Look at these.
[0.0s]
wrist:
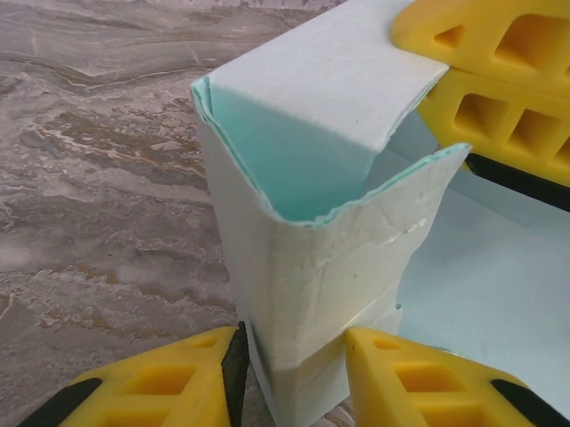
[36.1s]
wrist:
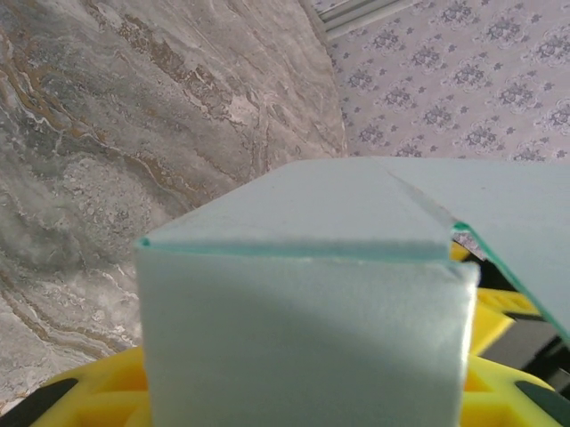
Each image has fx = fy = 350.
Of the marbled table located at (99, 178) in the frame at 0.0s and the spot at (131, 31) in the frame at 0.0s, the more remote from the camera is the spot at (131, 31) in the frame at 0.0s.
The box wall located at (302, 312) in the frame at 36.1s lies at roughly 4.6 cm from the camera.
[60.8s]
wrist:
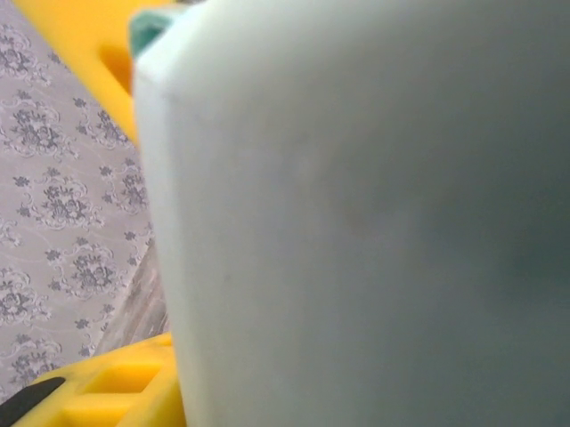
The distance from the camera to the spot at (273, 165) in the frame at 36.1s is 39.4 cm.
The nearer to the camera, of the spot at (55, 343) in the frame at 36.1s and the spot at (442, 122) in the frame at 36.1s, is the spot at (55, 343) in the frame at 36.1s.
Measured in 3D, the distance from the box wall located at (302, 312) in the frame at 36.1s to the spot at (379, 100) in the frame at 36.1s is 72.5 cm.
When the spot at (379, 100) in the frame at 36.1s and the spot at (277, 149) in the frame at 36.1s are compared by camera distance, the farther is the spot at (379, 100) in the frame at 36.1s.
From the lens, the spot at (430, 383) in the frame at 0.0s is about 7.0 cm away.
